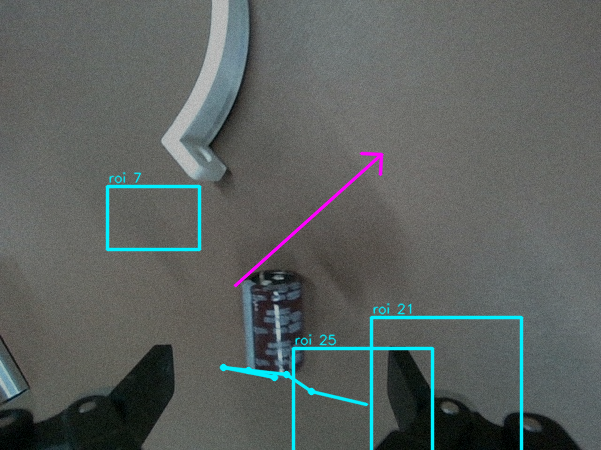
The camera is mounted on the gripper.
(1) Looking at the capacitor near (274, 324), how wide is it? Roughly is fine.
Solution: 0.03 m.
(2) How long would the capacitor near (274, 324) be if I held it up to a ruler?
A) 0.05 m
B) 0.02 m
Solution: A
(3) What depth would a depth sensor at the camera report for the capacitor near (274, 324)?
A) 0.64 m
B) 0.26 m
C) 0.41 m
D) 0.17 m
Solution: D
